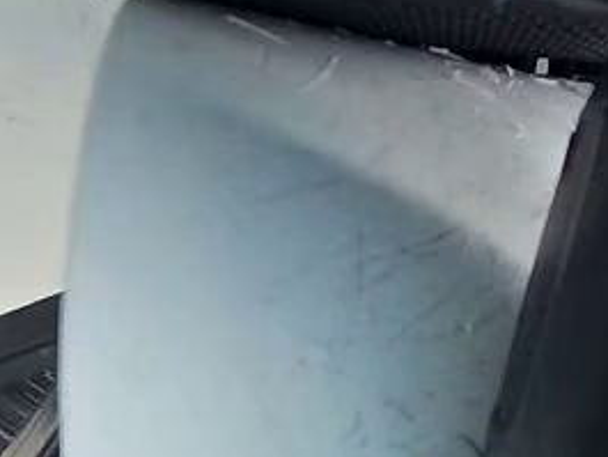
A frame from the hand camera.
Where along the depth axis is point (503, 219), counting from the camera? Tell me briefly. That's 79 mm.
the depth at point (152, 205)? Tell me briefly. Estimated at 84 mm.
What's the distance to point (129, 127) from the camera position? Tell me briefly. It's roughly 84 mm from the lens.
What is the Euclidean distance between point (125, 393) and point (168, 166)? Tell me briefly. Straight line: 26 mm.
What's the distance to point (450, 393) from the camera position? Tell me briefly. 81 mm or so.
Tell me the distance between the camera and point (168, 166). Tell me briefly. Looks like 83 mm.
What's the as-the-crow-flies distance from point (503, 219) to point (147, 104)? Tell me briefly. Roughly 41 mm.
How far is point (450, 393) to point (152, 205)? Tell me briefly. I'd say 39 mm.
